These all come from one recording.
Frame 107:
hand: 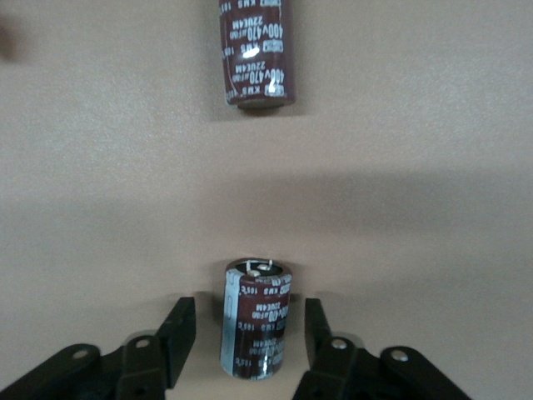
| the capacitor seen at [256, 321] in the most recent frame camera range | 14 centimeters |
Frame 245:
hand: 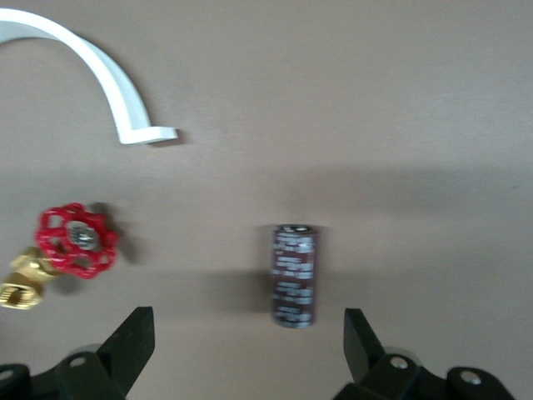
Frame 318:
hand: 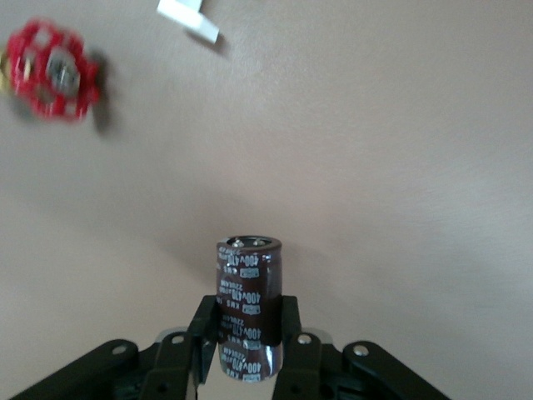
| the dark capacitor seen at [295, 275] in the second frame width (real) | 3 centimeters |
